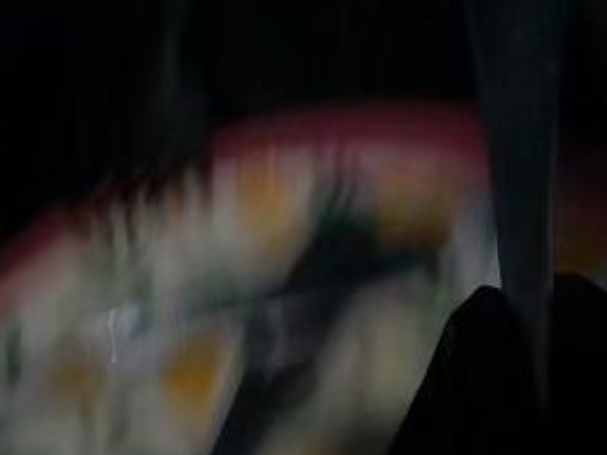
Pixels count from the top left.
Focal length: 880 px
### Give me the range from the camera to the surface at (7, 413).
7.5 in.

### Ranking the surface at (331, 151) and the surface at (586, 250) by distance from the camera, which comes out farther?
The surface at (331, 151).

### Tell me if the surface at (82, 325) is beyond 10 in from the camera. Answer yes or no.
No.

